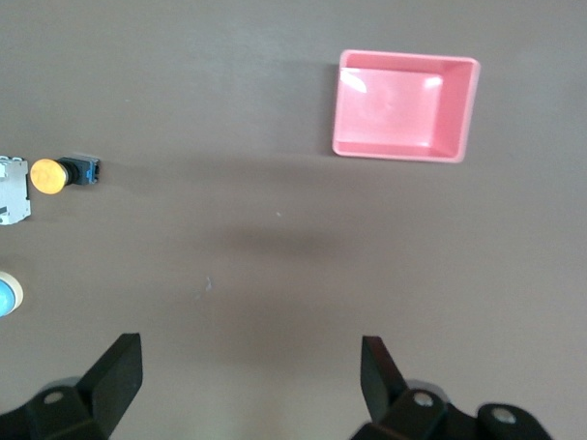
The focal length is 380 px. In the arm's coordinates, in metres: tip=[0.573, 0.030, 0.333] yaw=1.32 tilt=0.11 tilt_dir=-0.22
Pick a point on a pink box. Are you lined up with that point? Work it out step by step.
Pink box: pixel (405, 103)
Going straight down, the gripper lands at: (268, 195)
Offset right in the picture ≈ 0.175 m
Offset up in the picture ≈ 0.116 m
Picture right, in the arm's axes = (cos(yaw), sin(yaw)) = (cos(1.32), sin(1.32)) = (0.248, 0.969)
Picture up, in the arm's axes = (-sin(yaw), cos(yaw)) = (-0.969, 0.248)
Move = offset right × picture right + offset up × picture up = 0.175 × (0.248, 0.969) + 0.116 × (-0.969, 0.248) = (-0.069, 0.198) m
Target = tip + move = (0.573, 0.030) + (-0.069, 0.198) = (0.504, 0.228) m
Length of the move = √((-0.069)² + 0.198²) = 0.210 m
Lined up (within 0.02 m)? 0.210 ≥ 0.02, so no
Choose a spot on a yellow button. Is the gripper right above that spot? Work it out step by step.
Yellow button: pixel (48, 174)
Going straight down, the gripper lands at: (268, 195)
Offset right in the picture ≈ -0.239 m
Offset up in the picture ≈ 0.043 m
Picture right, in the arm's axes = (cos(yaw), sin(yaw)) = (cos(1.32), sin(1.32)) = (0.248, 0.969)
Picture up, in the arm's axes = (-sin(yaw), cos(yaw)) = (-0.969, 0.248)
Move = offset right × picture right + offset up × picture up = -0.239 × (0.248, 0.969) + 0.043 × (-0.969, 0.248) = (-0.101, -0.221) m
Target = tip + move = (0.573, 0.030) + (-0.101, -0.221) = (0.472, -0.191) m
Length of the move = √((-0.101)² + (-0.221)²) = 0.243 m
Lined up (within 0.02 m)? 0.243 ≥ 0.02, so no
